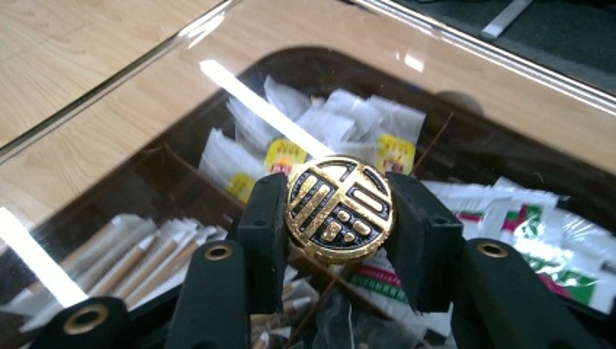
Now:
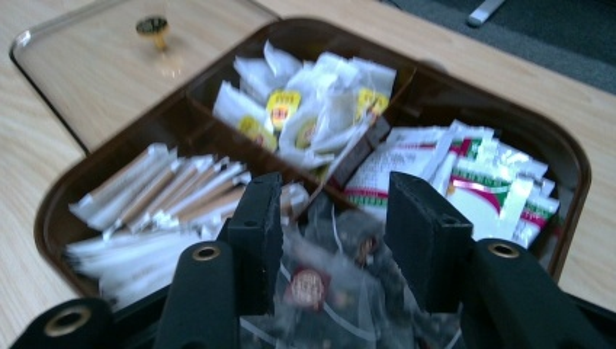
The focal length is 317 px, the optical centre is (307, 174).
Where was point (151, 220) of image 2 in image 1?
hidden
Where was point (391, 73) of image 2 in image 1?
[419, 116]
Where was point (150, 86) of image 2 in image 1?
[134, 122]
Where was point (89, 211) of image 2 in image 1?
[27, 306]
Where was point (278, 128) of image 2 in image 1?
hidden
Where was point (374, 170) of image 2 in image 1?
hidden
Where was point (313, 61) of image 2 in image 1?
[323, 99]
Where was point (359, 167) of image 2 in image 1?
hidden
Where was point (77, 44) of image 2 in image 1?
[58, 72]
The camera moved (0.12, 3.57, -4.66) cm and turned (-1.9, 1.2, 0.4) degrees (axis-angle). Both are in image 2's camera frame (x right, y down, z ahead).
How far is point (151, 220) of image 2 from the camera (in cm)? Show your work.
Match in image 1: hidden, so can't triangulate
Depth by eye ≈ 19.8 cm
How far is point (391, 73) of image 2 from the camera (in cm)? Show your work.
Match in image 1: (419, 116)
Lens distortion: small
Without the rotation = (419, 116) rotated by (1.9, -1.2, -0.4) degrees = (412, 105)
Parallax in y = 105 − 73 = 32 px
Pixels from centre = 105 − 174 = -69 px
Depth = (focal length × move down − pixels from centre × move ahead) ÷ parallax = (317 × 3.57 − (-69) × (-4.66)) ÷ 32 = (1131.69 − 321.54) ÷ 32 = 810.15 ÷ 32 = 25.3 cm
